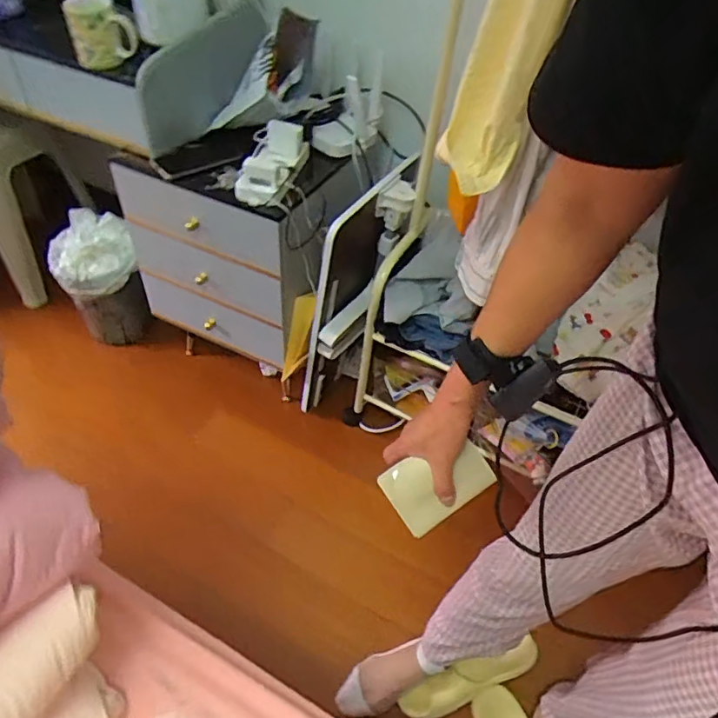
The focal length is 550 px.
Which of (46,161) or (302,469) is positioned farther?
(46,161)

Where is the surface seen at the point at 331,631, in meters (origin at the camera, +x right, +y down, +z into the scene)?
(-0.053, 0.525, 1.057)

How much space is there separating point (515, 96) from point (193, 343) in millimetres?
1105

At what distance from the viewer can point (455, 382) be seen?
1.814 feet

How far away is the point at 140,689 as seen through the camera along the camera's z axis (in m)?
0.559

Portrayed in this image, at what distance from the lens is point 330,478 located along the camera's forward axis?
4.299ft

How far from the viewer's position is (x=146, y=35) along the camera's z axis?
1.178 m

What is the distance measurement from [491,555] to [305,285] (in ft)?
2.198

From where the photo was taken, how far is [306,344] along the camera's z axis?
1.255m

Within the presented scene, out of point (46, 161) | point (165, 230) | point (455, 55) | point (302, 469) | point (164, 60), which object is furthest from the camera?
point (46, 161)

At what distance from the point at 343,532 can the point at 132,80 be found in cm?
101.5

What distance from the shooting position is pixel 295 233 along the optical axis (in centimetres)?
106.6

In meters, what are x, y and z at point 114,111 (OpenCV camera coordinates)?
(-0.515, -0.520, 1.154)

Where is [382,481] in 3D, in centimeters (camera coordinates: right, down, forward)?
(2.6, 13.6, 60.9)

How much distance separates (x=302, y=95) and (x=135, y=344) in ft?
2.676

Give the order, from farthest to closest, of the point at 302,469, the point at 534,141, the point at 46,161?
the point at 46,161, the point at 302,469, the point at 534,141

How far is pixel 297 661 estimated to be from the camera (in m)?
1.012

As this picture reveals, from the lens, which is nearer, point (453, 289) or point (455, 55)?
point (455, 55)

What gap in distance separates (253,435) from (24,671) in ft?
3.067

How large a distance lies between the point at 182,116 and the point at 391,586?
3.654 feet

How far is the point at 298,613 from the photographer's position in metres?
1.059

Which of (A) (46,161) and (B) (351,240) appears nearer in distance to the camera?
(B) (351,240)

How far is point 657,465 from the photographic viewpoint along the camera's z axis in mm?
527
